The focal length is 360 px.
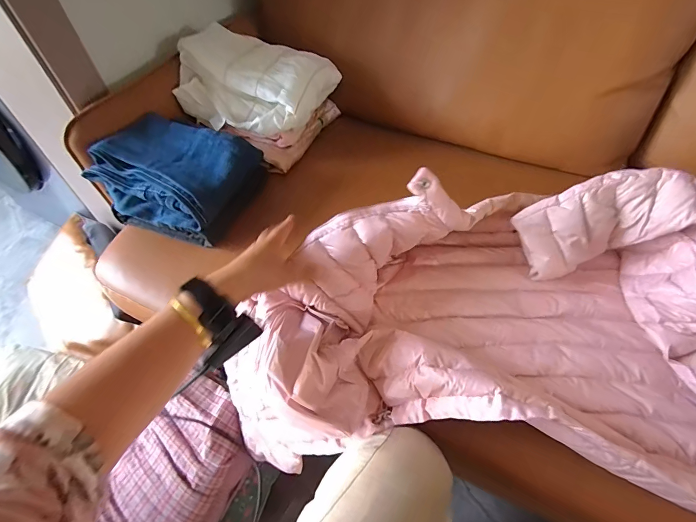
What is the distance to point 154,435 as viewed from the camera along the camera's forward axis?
572 mm

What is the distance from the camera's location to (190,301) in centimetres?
35.1

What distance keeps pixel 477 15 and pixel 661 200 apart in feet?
1.44

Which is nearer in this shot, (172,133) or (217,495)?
(217,495)

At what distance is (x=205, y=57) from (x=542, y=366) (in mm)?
768

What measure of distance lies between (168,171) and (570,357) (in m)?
0.64

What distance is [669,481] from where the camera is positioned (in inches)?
13.07

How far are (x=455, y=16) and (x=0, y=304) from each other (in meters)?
1.42

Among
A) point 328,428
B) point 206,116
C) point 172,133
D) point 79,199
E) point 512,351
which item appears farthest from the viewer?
point 79,199

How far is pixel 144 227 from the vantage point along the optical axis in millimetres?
627

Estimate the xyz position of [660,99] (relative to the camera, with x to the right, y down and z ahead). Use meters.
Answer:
(0.542, -0.281, 0.623)

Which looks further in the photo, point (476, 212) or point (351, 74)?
point (351, 74)

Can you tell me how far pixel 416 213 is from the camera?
461 millimetres

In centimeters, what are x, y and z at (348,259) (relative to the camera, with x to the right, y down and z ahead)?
(0.0, -0.2, 45.9)

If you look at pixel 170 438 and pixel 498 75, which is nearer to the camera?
pixel 170 438

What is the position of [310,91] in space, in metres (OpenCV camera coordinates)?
(-0.070, -0.316, 0.670)

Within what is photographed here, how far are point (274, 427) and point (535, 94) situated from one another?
2.363 feet

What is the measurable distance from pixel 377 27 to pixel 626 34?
1.385 ft

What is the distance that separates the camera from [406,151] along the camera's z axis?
78.9 cm

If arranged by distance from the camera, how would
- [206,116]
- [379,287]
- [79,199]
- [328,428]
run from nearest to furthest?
[328,428] → [379,287] → [206,116] → [79,199]

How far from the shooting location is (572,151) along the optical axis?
2.218 feet

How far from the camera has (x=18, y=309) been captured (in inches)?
39.86

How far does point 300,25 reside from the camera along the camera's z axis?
0.77 meters
